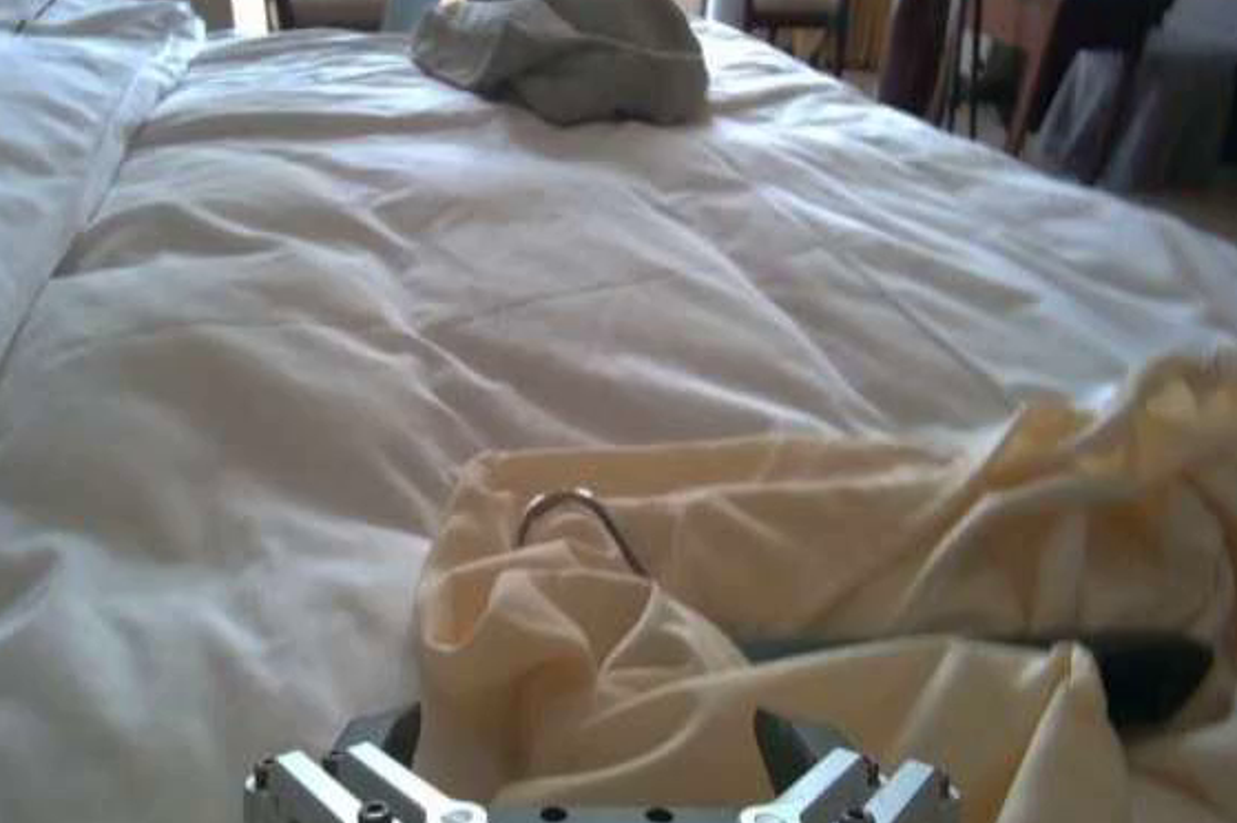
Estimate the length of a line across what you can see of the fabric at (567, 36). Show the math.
Actual size ~ 45.1 cm
Edge pixels: (414, 36), (693, 36)
Apparent size = 693 - 414 = 279 px
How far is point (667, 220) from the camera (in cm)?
68.9
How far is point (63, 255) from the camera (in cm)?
57.0
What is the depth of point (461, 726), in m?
0.289
